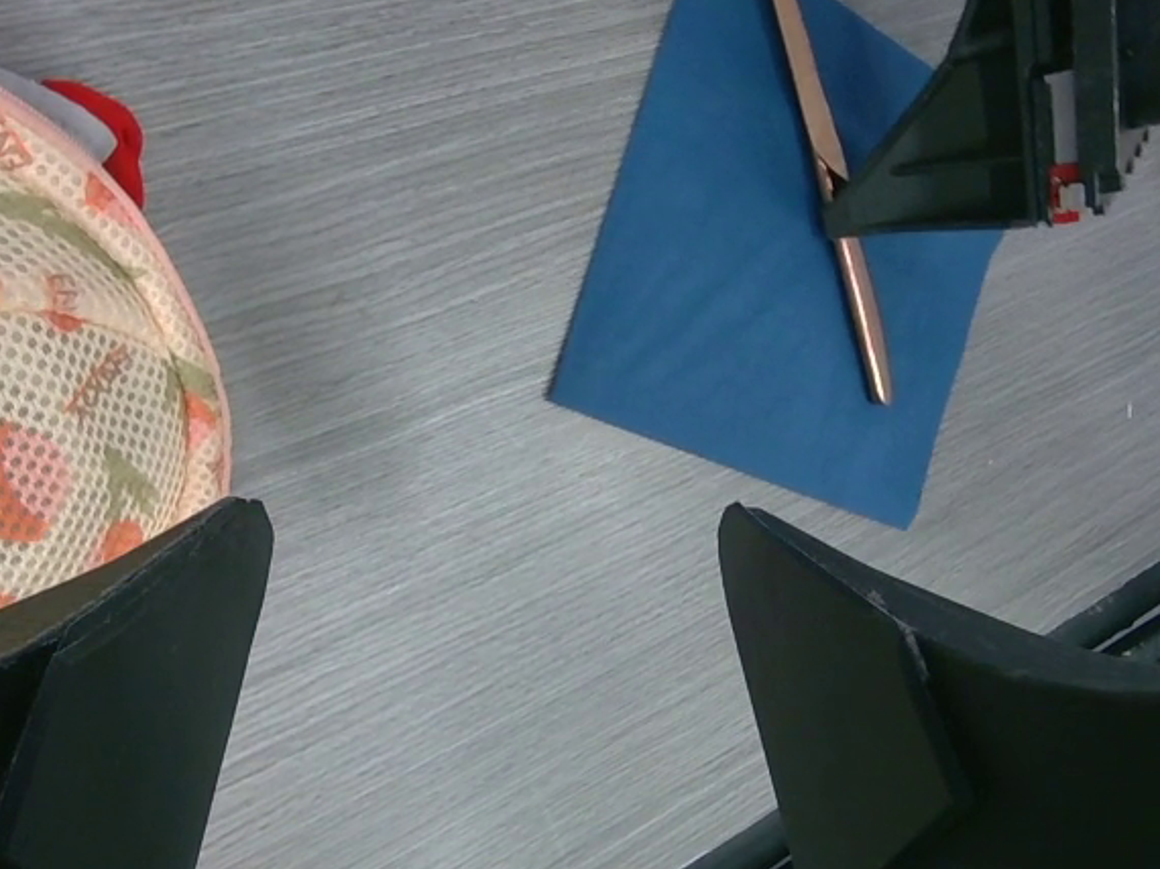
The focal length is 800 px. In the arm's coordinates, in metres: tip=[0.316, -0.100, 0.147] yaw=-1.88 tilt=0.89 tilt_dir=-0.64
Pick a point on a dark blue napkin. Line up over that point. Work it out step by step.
Dark blue napkin: at (709, 346)
Going straight down, the gripper lands at: (354, 456)
Error right in the image ≈ 0.144 m
Error up in the image ≈ 0.039 m
Image right, in the arm's axes = (cos(yaw), sin(yaw)) = (cos(-1.88), sin(-1.88)) = (-0.304, -0.953)
Image up, in the arm's axes = (-sin(yaw), cos(yaw)) = (0.953, -0.304)
Move = error right × image right + error up × image up = 0.144 × (-0.304, -0.953) + 0.039 × (0.953, -0.304) = (-0.007, -0.149) m
Target = tip + move = (0.316, -0.100) + (-0.007, -0.149) = (0.309, -0.249) m
Length of the move = √((-0.007)² + (-0.149)²) = 0.149 m
Lined up before moving (within 0.02 m)? 0.149 ≥ 0.02, so no
